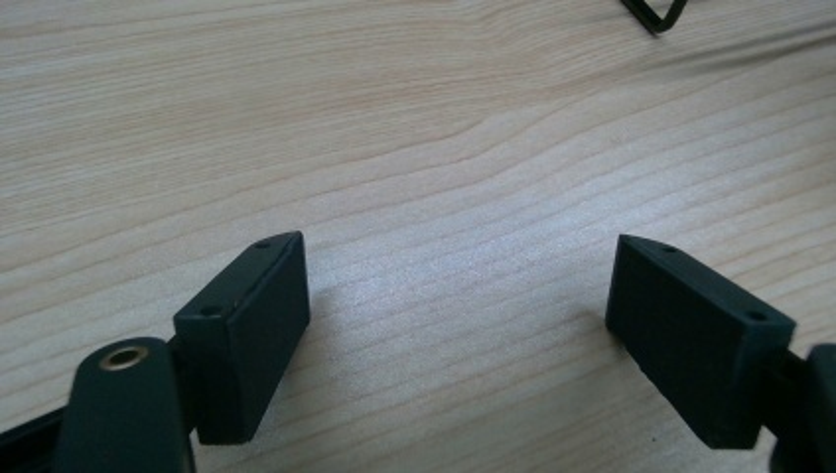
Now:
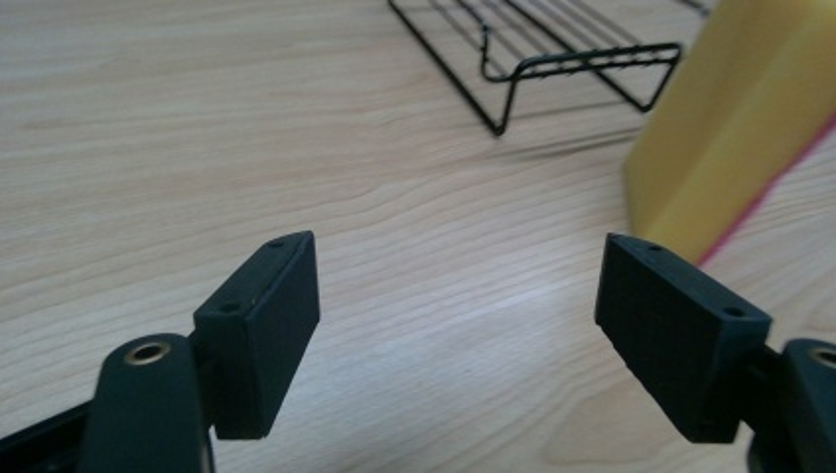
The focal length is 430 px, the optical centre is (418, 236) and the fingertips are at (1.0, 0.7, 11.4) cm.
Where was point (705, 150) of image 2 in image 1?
out of view
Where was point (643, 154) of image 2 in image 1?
out of view
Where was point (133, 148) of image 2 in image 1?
[135, 65]
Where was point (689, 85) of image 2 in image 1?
out of view
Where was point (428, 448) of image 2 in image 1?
out of view
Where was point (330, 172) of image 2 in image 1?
[411, 96]
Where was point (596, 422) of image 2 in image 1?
out of view
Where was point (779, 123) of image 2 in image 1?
out of view
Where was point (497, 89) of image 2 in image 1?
out of view
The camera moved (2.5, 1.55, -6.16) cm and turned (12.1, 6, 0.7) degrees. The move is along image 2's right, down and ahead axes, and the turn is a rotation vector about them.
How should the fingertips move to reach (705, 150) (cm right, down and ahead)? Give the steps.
Same point in image 1: out of view, so can't triangulate
Depth by eye ≈ 15.4 cm
Right of the camera = (x − centre x) × depth ÷ focal length = (705 − 418) × 15.4 ÷ 430 = 10.3 cm
Down from the camera = (y − centre y) × depth ÷ focal length = (150 − 236) × 15.4 ÷ 430 = -3.1 cm
From the fingertips = (right, down, depth) − fingertips = (10.3, -3.1, 15.4) − (1.0, 0.7, 11.4) = (9.3, -3.8, 4.0) cm
If I closed now, would that point be between the fingertips? no
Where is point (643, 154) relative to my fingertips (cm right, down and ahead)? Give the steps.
Same point in image 1: out of view, so can't triangulate
Depth by eye ≈ 20.6 cm
Right of the camera = (x − centre x) × depth ÷ focal length = (643 − 418) × 20.6 ÷ 430 = 10.8 cm
Down from the camera = (y − centre y) × depth ÷ focal length = (154 − 236) × 20.6 ÷ 430 = -3.9 cm
From the fingertips = (right, down, depth) − fingertips = (10.8, -3.9, 20.6) − (1.0, 0.7, 11.4) = (9.8, -4.6, 9.2) cm
If I closed now, would that point be between the fingertips? no
